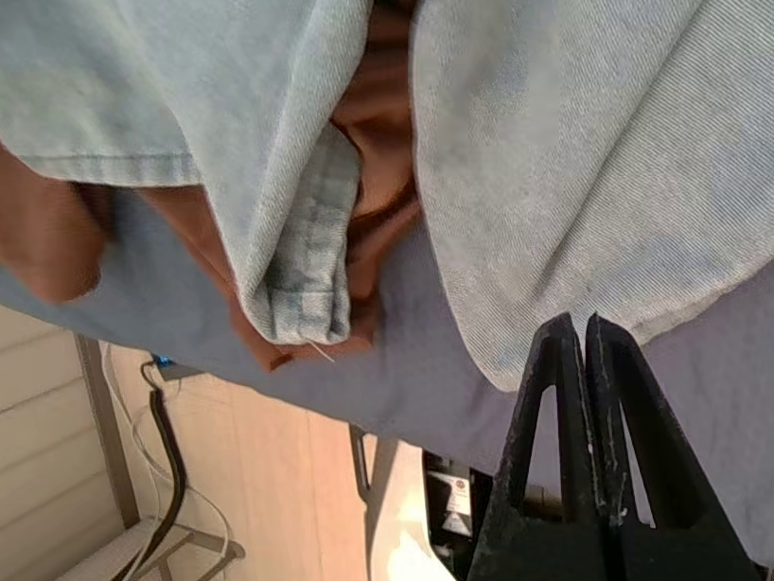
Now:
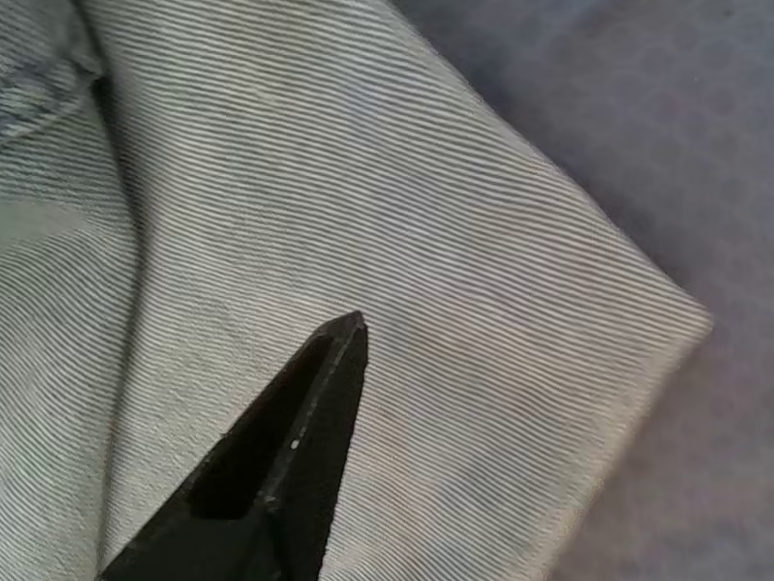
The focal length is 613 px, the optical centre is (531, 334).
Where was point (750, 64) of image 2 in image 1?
out of view
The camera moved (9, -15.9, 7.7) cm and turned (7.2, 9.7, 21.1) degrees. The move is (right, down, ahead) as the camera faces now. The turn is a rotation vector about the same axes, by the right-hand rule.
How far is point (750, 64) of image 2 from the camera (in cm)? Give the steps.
Same point in image 1: out of view, so can't triangulate
Depth ≈ 13.6 cm
